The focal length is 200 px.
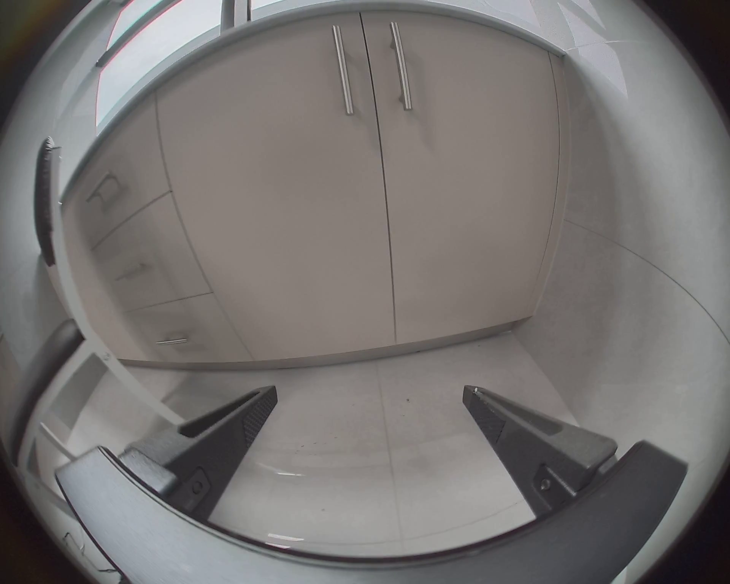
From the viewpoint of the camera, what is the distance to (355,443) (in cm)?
37.6

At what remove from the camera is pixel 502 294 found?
420 millimetres

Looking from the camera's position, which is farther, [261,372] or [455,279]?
[261,372]

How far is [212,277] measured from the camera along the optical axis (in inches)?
13.56

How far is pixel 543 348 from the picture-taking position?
430mm

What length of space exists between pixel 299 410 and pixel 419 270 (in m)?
0.460

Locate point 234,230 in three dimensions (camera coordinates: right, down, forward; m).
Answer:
(-0.234, -0.108, 0.303)

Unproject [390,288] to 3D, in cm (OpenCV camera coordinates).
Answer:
(4.9, -0.7, 38.7)

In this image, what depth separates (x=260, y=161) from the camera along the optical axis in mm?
249

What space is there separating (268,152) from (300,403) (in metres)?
0.565

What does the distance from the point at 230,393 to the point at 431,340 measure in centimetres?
65.1

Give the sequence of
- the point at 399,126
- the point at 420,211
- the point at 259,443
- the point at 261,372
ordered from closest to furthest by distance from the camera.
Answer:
the point at 399,126
the point at 420,211
the point at 259,443
the point at 261,372

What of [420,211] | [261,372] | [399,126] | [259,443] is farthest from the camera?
[261,372]

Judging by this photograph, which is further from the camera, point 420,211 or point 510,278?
point 510,278

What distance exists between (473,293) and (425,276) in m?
0.134

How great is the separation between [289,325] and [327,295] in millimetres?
123

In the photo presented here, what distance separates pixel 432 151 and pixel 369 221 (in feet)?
0.503

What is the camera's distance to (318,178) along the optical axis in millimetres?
274

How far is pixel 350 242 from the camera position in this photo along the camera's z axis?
1.095 feet

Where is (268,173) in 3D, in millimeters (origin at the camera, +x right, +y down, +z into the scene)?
(-152, -185, 261)

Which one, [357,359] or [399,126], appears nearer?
[399,126]

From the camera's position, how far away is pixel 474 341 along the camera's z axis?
0.576 m

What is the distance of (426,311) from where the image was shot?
1.408 feet
